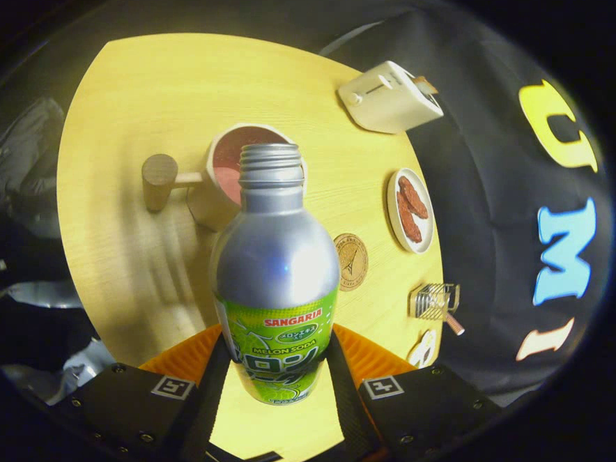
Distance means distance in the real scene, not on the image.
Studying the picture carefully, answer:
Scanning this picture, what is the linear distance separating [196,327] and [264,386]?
0.132 m

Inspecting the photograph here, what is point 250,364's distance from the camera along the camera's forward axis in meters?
0.099

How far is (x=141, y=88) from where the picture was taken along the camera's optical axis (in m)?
0.195

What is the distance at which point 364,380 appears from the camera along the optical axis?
2.86 inches

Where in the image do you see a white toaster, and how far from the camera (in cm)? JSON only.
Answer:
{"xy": [390, 97], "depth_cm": 34.8}

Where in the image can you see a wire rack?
(435, 302)

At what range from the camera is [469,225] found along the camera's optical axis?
1.924 ft

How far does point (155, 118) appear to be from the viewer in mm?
209

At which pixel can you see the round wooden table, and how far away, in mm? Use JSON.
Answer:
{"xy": [155, 104], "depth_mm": 208}

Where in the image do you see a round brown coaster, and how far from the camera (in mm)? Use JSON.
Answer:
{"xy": [351, 261], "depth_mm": 346}

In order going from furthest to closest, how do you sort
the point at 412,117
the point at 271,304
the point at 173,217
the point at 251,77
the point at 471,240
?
the point at 471,240 → the point at 412,117 → the point at 251,77 → the point at 173,217 → the point at 271,304

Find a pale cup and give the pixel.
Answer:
(224, 180)

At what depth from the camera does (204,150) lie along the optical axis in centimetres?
24.2

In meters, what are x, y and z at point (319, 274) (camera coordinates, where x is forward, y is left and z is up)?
(0.090, -0.005, -0.020)

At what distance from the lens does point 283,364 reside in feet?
0.319

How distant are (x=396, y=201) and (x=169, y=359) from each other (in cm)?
44.0

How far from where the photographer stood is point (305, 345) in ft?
0.317

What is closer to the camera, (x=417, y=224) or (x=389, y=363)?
(x=389, y=363)

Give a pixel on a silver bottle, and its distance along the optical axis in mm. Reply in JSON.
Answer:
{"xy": [273, 264], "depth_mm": 82}

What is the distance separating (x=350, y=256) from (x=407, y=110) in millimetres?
349

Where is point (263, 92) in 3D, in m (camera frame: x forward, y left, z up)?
(0.313, 0.065, 0.270)

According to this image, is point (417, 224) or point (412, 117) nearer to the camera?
point (412, 117)

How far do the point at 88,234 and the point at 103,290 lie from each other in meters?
0.070
